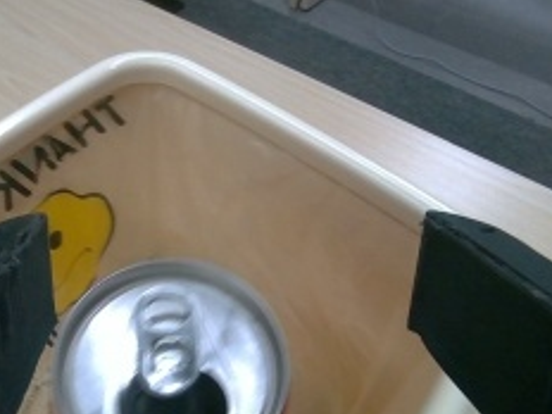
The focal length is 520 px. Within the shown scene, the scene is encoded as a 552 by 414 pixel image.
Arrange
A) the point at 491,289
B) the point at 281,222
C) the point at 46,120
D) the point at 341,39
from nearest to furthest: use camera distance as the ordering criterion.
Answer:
the point at 491,289
the point at 46,120
the point at 281,222
the point at 341,39

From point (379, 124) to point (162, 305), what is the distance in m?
0.33

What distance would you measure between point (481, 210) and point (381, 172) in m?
0.23

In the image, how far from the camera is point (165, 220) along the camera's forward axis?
250mm

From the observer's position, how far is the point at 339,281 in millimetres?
205

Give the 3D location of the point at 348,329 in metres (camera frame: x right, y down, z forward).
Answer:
(0.028, 0.049, 0.215)

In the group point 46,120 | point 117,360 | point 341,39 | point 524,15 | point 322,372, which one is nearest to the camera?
point 117,360

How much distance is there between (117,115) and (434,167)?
0.27 m

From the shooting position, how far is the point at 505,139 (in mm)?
1440

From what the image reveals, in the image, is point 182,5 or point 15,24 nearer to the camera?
point 15,24

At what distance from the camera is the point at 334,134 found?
409mm

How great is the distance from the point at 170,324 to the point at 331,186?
0.08 m

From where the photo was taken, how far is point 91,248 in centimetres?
23.0

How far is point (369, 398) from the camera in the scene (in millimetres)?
213

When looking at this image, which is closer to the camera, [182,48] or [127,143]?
[127,143]

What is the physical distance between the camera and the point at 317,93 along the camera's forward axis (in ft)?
1.44

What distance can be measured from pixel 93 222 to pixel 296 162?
97 mm

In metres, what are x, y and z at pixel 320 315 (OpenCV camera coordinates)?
(0.017, 0.045, 0.223)

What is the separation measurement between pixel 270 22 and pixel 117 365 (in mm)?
1663

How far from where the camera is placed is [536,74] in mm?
1644

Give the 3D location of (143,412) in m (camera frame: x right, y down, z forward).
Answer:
(-0.029, 0.045, 0.110)

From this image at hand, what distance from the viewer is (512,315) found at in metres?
0.08

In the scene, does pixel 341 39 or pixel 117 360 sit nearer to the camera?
pixel 117 360
